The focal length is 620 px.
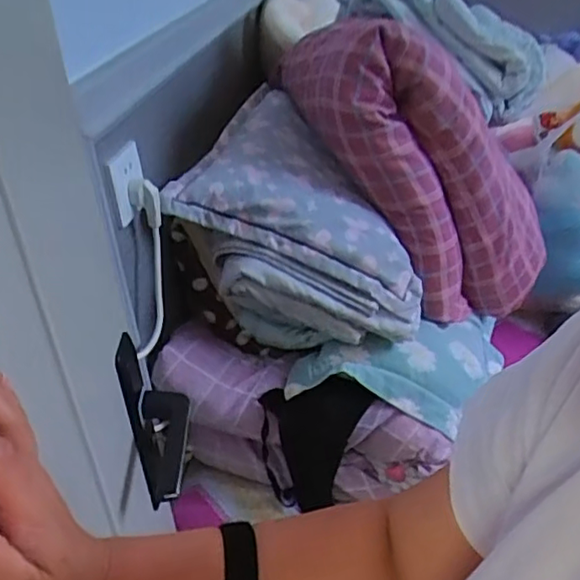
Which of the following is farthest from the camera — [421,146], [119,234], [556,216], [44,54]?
[556,216]

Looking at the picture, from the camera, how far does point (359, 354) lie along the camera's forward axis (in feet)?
2.863

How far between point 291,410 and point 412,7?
70.8cm

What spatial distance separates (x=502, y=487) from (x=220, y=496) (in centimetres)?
74.4

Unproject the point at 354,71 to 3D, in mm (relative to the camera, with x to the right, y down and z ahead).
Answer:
(89, -301, 852)

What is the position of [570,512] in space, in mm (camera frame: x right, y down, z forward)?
(111, 88, 244)

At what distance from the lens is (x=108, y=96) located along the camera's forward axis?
0.775m

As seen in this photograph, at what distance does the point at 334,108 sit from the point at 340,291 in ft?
0.867

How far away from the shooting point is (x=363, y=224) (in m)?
0.884

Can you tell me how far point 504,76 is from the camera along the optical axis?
1041 mm

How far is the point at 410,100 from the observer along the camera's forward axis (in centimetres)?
85.8

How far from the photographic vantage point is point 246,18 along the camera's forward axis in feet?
4.351

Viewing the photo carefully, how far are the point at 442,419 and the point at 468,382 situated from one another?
0.074 metres

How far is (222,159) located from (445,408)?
48.9cm

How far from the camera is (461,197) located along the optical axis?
3.008 feet

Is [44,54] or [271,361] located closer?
[44,54]

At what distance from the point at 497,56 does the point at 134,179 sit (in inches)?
25.37

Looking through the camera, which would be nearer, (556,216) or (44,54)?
(44,54)

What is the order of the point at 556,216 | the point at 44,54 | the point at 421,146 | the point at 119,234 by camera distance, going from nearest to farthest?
the point at 44,54 < the point at 119,234 < the point at 421,146 < the point at 556,216

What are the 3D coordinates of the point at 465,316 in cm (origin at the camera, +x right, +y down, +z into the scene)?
(29.4, 4.4, 103.8)

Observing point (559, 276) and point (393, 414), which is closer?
point (393, 414)

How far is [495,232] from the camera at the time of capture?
96.3 cm

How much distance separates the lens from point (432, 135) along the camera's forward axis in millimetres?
876
